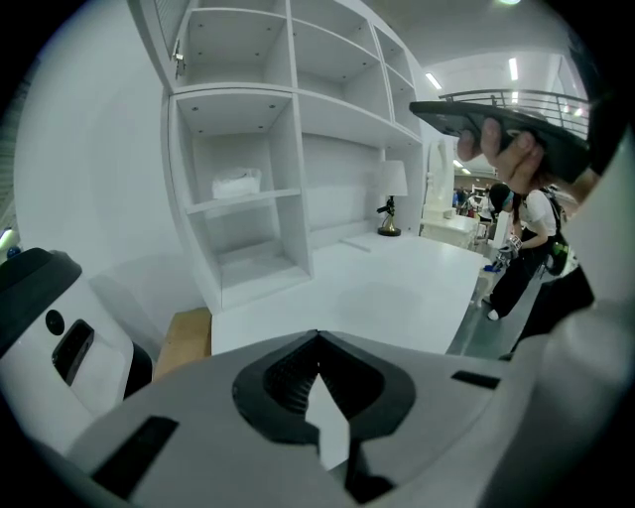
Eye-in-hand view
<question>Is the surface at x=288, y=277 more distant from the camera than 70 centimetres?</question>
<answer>no</answer>
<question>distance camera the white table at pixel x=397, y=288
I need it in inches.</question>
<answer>about 15.4 inches</answer>
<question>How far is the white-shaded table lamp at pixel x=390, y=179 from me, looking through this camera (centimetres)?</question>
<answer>about 69.2 centimetres</answer>
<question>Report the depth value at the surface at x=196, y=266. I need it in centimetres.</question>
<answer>about 28.5 centimetres</answer>
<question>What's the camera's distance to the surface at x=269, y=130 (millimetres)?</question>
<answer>about 440 millimetres</answer>
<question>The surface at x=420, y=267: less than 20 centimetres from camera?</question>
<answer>no</answer>
